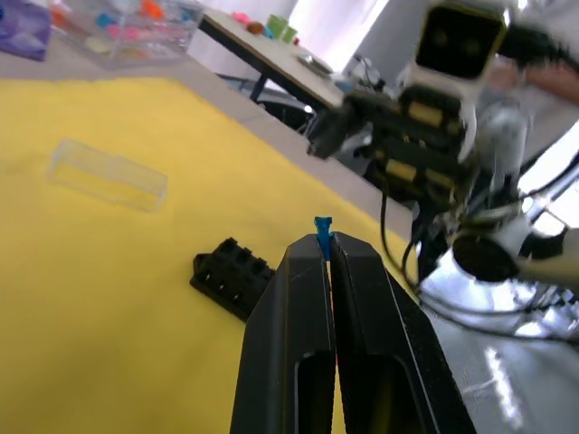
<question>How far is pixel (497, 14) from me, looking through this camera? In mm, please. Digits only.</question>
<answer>176</answer>
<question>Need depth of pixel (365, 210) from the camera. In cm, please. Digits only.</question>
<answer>60.5</answer>
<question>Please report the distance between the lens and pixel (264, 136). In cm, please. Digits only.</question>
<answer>64.9</answer>
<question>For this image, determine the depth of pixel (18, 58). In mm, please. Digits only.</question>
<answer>418</answer>
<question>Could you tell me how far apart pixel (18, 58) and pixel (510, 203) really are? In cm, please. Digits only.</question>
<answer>56.3</answer>
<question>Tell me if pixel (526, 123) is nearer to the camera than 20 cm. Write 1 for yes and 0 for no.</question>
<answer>0</answer>
